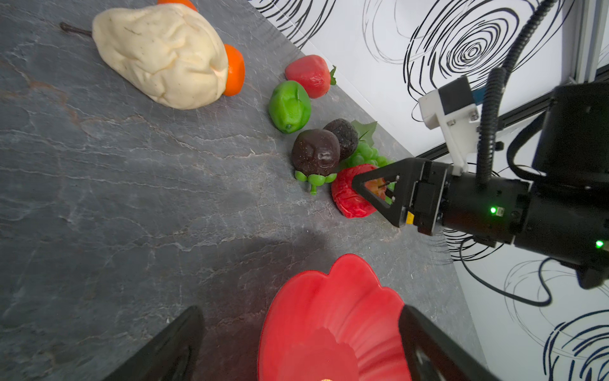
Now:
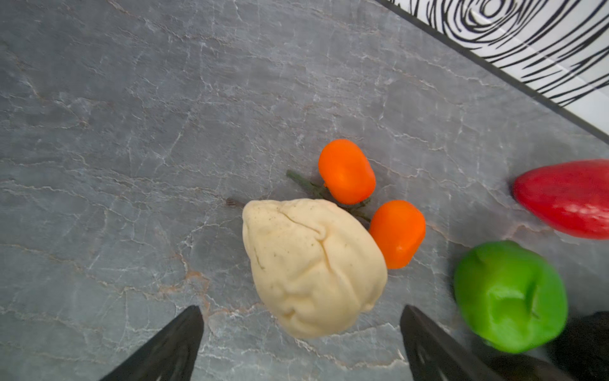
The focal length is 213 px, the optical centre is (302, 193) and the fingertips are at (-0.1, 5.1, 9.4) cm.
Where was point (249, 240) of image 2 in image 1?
[113, 31]
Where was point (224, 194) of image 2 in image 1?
[52, 21]
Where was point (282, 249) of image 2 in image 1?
[153, 20]
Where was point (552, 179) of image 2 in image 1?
[297, 64]
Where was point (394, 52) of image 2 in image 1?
out of view
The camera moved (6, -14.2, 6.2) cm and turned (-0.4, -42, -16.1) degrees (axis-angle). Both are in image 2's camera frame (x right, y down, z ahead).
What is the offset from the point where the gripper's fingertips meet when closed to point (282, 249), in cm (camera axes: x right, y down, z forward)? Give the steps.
Same point in image 1: (153, 20)
Lens distortion: small, but non-square pixels can throw off triangulation
Estimated depth ≈ 10.1 cm
Right of the camera ≈ -1.0 cm
Down from the camera ≈ 2.5 cm
From the fingertips = (right, down, depth) - fingertips = (-1.0, 2.5, 10.1) - (-0.1, 5.1, 9.4) = (-0.9, -2.6, 0.7) cm
Would closing now pinch that exact spot? no
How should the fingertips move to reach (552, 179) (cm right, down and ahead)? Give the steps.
Same point in image 1: (297, 64)
Lens distortion: small, but non-square pixels can throw off triangulation
Estimated depth ≈ 17.1 cm
Right of the camera = (x - centre x) · depth / focal length = (552 - 302) · 17.1 / 213 = 20.1 cm
Down from the camera = (y - centre y) · depth / focal length = (179 - 193) · 17.1 / 213 = -1.1 cm
From the fingertips = (right, down, depth) - fingertips = (20.1, -1.1, 17.1) - (-0.1, 5.1, 9.4) = (20.2, -6.2, 7.7) cm
Would closing now pinch that exact spot? no
